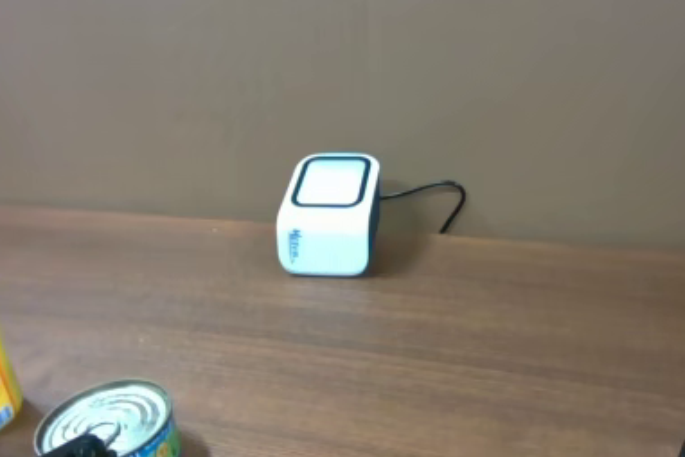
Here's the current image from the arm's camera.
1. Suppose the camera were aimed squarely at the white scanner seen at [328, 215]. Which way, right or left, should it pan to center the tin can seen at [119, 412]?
Left
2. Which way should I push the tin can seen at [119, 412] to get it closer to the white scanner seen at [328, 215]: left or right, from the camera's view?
Right
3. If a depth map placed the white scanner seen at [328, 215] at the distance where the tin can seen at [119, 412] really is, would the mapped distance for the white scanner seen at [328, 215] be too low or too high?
Too low
